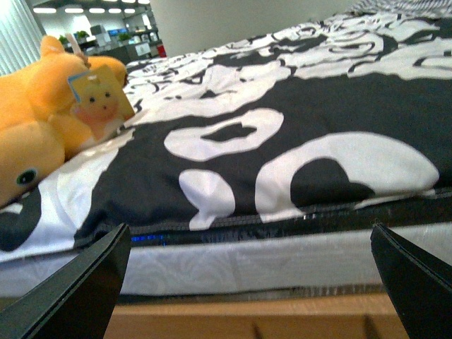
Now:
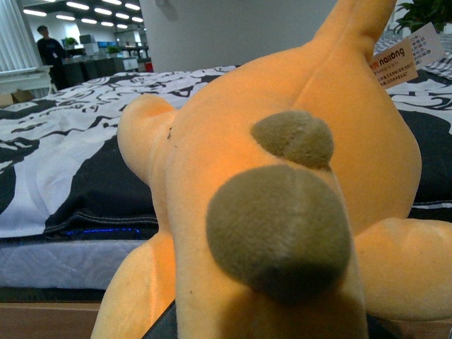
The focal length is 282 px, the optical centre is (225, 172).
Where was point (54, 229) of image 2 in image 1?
[83, 242]
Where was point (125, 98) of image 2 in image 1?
[139, 91]
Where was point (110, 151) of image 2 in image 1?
[124, 159]
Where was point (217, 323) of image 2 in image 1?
moved
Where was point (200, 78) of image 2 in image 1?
[212, 59]
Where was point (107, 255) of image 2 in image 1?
[135, 262]
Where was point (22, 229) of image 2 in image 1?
[54, 244]
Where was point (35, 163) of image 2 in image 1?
[56, 181]
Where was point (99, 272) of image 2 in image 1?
[131, 279]
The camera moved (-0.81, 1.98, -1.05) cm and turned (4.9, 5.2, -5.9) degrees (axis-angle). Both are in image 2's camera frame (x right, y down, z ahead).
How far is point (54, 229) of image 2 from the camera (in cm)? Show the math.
Same point in image 1: (83, 242)
Lens distortion: small
Without the rotation = (83, 242) rotated by (-4.9, -5.2, 5.9) degrees = (37, 255)
Shift in y = 255 − 229 = 26 px
Pixels from centre = 255 − 172 = 83 px
Depth = (focal length × move down − pixels from centre × move ahead) / shift = (282 × 1.98 − 83 × (-1.05)) / 26 = (558.36 − (-87.15)) / 26 = 645.51 / 26 = 24.8 cm
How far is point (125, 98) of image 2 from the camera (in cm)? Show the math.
Same point in image 1: (139, 91)
Lens distortion: small
Without the rotation = (139, 91) rotated by (-4.9, -5.2, 5.9) degrees = (120, 105)
Shift in y = 105 − 98 = 7 px, too small to triangulate
Depth ≈ 73.8 cm
